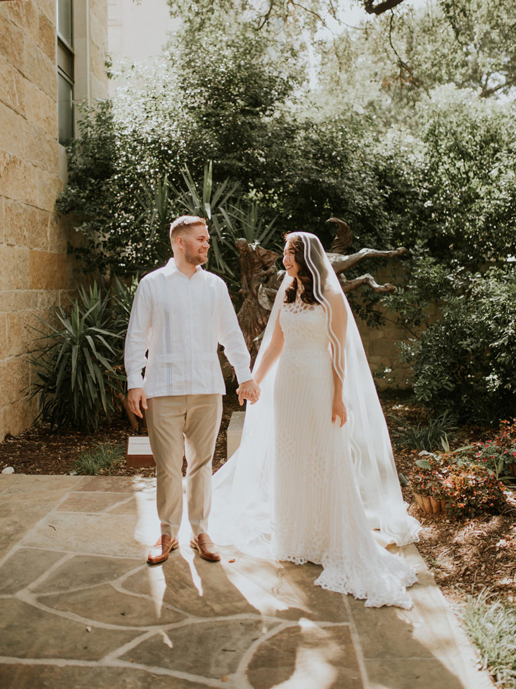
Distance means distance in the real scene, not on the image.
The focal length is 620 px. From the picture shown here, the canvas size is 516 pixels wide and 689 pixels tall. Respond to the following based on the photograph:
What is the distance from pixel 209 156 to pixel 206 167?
0.93 m

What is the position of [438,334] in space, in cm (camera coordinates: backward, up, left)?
(-700, 11, -203)

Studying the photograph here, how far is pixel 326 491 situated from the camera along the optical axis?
354cm

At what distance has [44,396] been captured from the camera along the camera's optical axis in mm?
6543

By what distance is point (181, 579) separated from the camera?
131 inches

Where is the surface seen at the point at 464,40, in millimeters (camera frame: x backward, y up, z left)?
(-9438, 4623, -3137)

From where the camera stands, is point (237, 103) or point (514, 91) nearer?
point (237, 103)

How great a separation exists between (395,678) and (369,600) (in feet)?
1.97

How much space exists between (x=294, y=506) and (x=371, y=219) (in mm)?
5749

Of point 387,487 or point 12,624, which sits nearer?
point 12,624

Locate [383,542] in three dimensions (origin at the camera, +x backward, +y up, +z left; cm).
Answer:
(-372, -119, -75)

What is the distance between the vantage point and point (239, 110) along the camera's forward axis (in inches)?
335

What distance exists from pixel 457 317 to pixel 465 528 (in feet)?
10.7

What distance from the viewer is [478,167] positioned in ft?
28.0

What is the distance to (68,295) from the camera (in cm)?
809

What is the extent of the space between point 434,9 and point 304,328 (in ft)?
29.3

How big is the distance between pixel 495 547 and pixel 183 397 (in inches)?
81.7

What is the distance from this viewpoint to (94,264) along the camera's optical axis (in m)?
8.38

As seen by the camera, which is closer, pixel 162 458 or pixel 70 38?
pixel 162 458

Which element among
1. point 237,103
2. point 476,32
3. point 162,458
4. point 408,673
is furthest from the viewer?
point 476,32

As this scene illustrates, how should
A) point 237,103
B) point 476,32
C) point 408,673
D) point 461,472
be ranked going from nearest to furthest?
point 408,673 → point 461,472 → point 237,103 → point 476,32

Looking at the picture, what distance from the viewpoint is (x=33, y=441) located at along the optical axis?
6.48 m

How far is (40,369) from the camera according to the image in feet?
23.0
